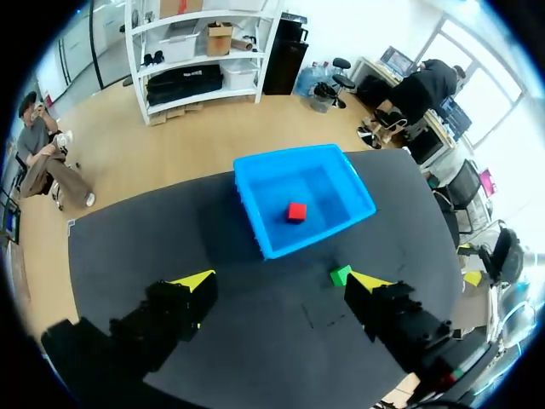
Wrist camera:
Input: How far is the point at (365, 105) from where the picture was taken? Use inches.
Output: Maybe 86.8 inches.
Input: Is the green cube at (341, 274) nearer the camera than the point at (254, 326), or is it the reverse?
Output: The closer one is the point at (254, 326).
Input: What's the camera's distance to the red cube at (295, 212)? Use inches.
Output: 12.1 inches.
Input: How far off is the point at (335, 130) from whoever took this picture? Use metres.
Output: It's roughly 1.686 metres from the lens.
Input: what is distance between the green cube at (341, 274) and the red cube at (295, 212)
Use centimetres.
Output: Just about 13.6 centimetres.
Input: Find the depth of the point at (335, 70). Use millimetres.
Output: Maybe 1672 millimetres.
